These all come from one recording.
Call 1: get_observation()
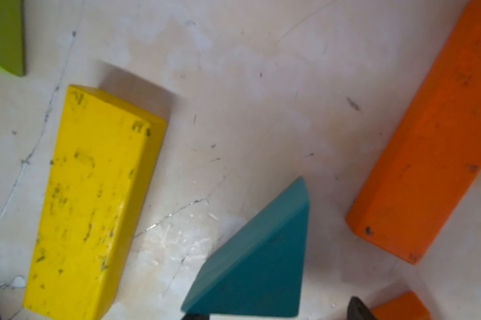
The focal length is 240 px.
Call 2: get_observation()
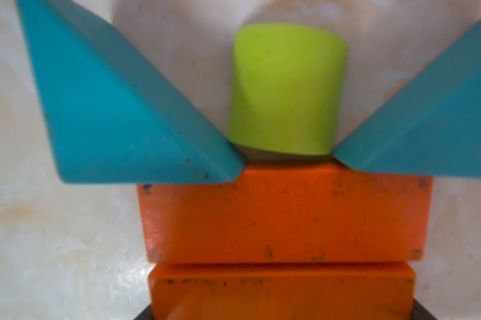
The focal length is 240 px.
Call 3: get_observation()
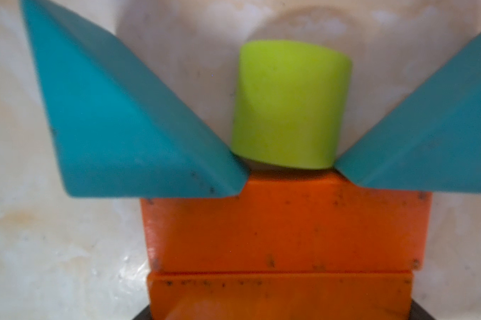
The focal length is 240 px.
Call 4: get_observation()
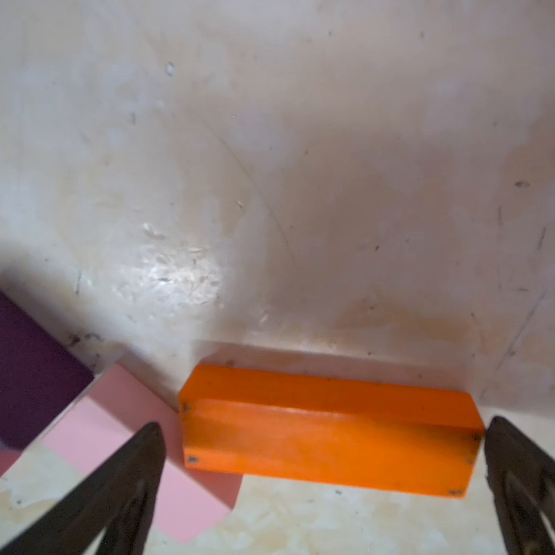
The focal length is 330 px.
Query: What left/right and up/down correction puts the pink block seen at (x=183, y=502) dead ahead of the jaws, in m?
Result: 0.045 meters to the left and 0.030 meters down, roughly.
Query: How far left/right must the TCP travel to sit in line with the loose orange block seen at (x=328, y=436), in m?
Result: Best guess: 0.003 meters to the right.
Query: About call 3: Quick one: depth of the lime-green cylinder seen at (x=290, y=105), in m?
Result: About 0.064 meters.
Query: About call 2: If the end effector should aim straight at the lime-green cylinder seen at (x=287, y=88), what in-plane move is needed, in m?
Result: It needs 0.003 meters to the right and 0.080 meters up.
